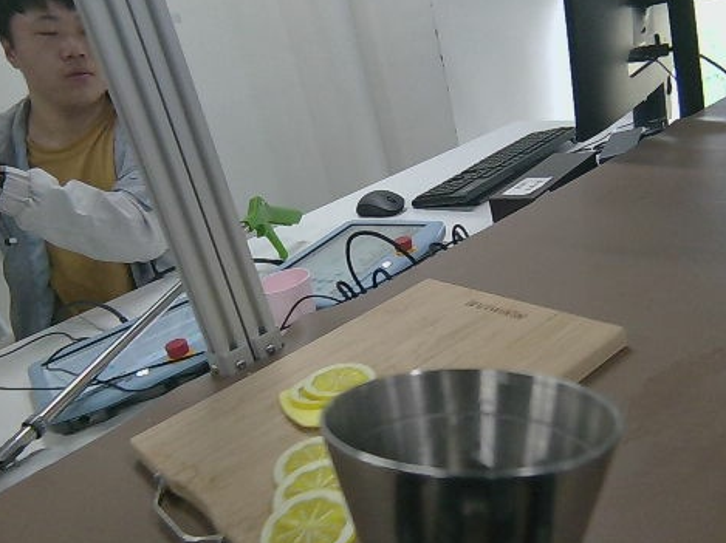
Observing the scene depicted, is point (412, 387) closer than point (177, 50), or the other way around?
point (412, 387)

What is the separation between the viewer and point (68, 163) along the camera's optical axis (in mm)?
1355

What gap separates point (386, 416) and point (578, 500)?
4.8 centimetres

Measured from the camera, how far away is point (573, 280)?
2.289 feet

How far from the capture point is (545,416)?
15.7 centimetres

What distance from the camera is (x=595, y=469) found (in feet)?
0.420

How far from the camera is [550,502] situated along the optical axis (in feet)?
0.412

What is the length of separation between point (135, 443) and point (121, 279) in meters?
0.877

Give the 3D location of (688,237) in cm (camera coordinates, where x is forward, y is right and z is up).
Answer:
(72.5, 33.5, 3.5)

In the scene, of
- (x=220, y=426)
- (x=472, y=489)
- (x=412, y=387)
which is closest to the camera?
(x=472, y=489)

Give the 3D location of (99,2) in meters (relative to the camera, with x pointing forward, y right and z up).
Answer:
(0.566, -0.201, 0.206)

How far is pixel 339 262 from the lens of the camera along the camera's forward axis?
45.14 inches

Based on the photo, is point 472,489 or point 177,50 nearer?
point 472,489

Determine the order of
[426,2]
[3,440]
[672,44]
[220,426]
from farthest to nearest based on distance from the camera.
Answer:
[426,2], [672,44], [3,440], [220,426]

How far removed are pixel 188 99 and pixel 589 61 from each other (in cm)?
65.3

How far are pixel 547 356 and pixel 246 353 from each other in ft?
0.935

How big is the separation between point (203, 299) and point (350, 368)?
0.157m

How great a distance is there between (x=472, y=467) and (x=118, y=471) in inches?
18.91

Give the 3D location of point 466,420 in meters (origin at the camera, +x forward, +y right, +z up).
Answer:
(0.163, 0.024, -0.034)

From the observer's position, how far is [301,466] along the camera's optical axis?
0.482m

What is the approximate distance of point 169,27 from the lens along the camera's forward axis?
594 mm

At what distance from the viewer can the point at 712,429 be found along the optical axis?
1.462 ft

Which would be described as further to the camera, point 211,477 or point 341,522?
point 211,477
